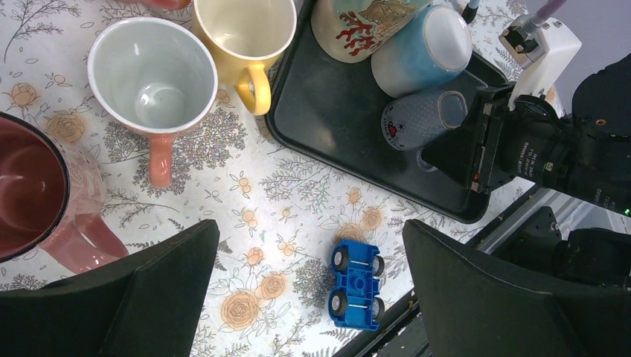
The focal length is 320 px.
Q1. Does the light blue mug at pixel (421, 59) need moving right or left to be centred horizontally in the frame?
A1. Left

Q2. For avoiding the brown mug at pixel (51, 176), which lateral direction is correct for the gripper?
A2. Right

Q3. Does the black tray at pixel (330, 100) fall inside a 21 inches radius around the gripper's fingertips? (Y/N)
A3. Y

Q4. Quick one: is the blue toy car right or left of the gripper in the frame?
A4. Right

